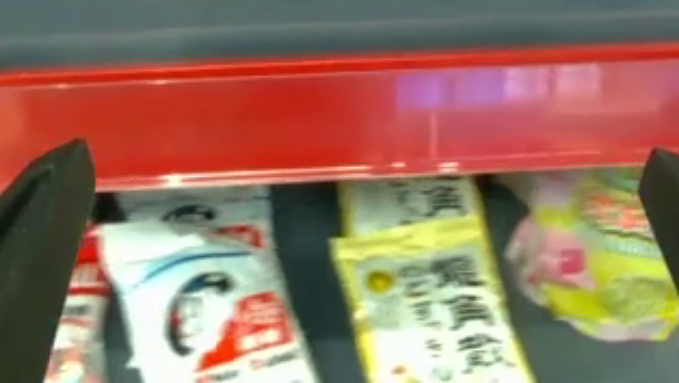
Prompt: How much distance separates the camera from the surface at (405,55)? Round it. Use a full sentence.
Response: The surface at (405,55) has a depth from the camera of 20 cm.

Prompt: Distance between the surface at (405,55) and the surface at (210,280) please
Round it. Use a full sentence.
Response: The real-world distance between the surface at (405,55) and the surface at (210,280) is approximately 36 cm.

Prompt: Which of these two is further from the camera: the surface at (316,24), the surface at (210,280)? Use a full sentence.
Response: Looking at the surface at (316,24) and the surface at (210,280), the one further back is the surface at (210,280).

Prompt: Quick one: the surface at (407,327) nearer the lens than the surface at (626,35)?
Response: Nope.

Prompt: I'd like to know which is nearer the camera: the surface at (556,100) or the surface at (643,319). Use a full sentence.
Response: Between the surface at (643,319) and the surface at (556,100), the nearer to the camera turns out to be the surface at (556,100).

Prompt: Estimate how far the surface at (407,327) lies from the surface at (316,24) in the physical scene. Round it. Use a full sentence.
Response: The distance from the surface at (316,24) to the surface at (407,327) is 39 cm.

